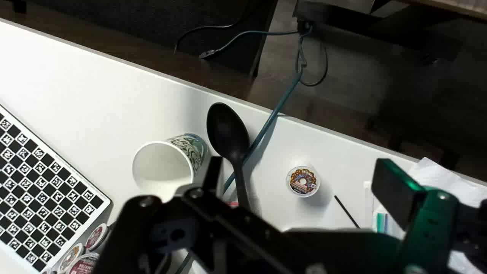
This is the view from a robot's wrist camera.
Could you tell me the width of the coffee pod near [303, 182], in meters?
Approximately 0.045 meters.
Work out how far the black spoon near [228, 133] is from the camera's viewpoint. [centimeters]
The camera is 41.7 centimeters from the black spoon near [228, 133].
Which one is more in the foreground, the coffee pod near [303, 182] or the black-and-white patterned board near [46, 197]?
The coffee pod is the nearer one.
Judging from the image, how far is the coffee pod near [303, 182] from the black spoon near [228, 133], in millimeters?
Around 134 millimeters.
